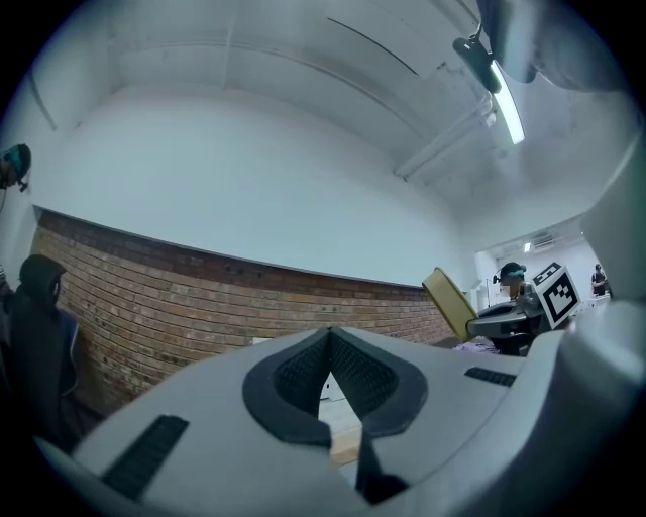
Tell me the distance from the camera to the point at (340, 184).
about 123 centimeters

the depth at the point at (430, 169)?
about 193 centimeters

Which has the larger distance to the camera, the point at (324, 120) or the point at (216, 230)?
the point at (324, 120)

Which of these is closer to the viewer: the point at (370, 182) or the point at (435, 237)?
the point at (370, 182)

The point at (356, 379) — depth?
about 8 centimeters

